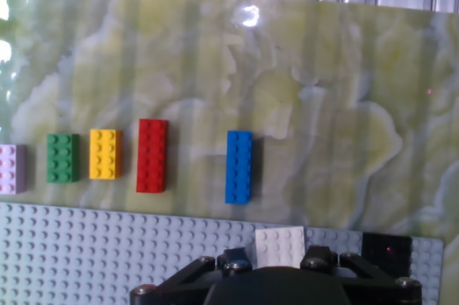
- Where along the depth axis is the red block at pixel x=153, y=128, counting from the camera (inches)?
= 10.0
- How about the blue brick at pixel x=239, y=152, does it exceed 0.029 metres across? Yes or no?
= No.
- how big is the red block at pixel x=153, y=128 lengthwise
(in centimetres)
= 4.6
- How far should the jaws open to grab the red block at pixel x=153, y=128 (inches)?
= 0.7
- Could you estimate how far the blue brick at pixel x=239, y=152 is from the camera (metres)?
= 0.256
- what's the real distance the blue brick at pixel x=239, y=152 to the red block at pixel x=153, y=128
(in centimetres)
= 5.7
